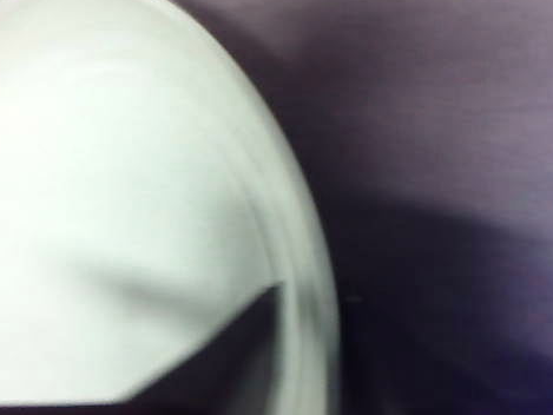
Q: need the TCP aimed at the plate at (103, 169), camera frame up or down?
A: up
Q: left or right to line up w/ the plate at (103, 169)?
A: left
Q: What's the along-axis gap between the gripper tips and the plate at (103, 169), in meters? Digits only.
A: 0.048
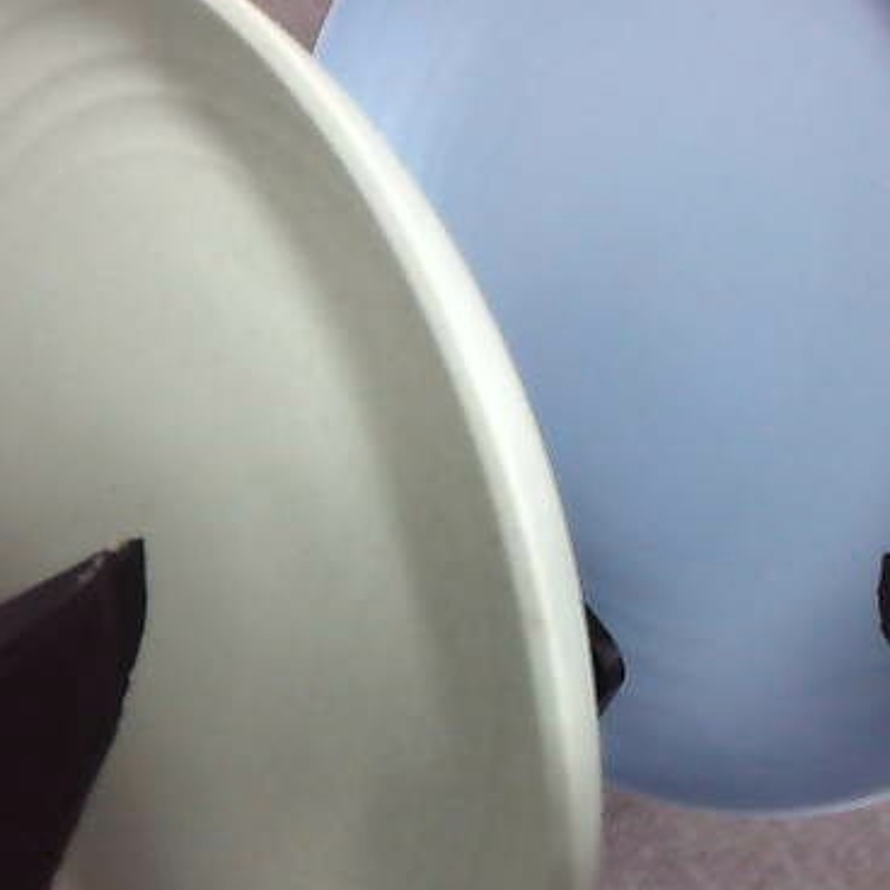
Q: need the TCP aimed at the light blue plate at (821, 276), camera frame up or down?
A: up
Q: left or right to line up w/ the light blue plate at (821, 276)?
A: right
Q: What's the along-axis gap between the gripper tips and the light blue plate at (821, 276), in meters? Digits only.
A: 0.083
